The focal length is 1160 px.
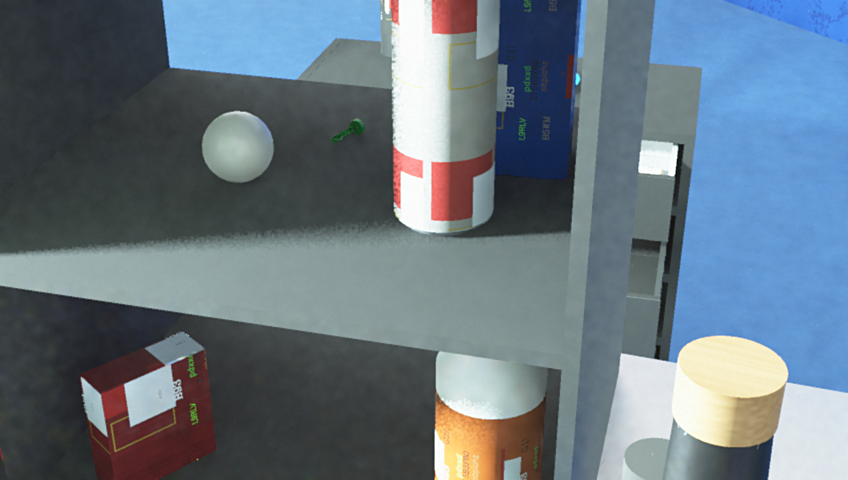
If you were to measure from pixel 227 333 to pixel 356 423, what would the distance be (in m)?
0.15

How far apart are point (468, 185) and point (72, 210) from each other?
0.713 feet

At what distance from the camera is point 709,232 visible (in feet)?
9.26

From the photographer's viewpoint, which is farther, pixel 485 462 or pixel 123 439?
pixel 123 439

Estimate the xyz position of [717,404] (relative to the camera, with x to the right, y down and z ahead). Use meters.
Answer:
(0.080, 0.045, 0.316)

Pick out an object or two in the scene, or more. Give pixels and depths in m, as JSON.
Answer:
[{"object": "bottle", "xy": [488, 419], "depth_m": 0.630}, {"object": "bolt", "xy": [354, 128], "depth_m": 0.713}]

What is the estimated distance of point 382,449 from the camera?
754 millimetres

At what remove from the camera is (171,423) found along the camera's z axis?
2.353 feet

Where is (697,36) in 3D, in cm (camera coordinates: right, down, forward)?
(97.0, -72.2, 411.2)

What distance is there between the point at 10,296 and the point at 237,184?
0.483ft

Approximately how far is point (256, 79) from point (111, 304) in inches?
7.20

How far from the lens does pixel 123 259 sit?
22.89 inches

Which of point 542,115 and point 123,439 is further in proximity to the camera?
point 123,439

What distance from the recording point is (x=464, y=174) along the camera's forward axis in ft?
1.92

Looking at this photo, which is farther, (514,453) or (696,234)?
(696,234)

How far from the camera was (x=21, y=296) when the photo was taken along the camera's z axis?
0.68 metres

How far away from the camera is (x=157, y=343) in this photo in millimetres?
718

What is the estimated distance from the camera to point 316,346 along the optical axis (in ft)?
2.82
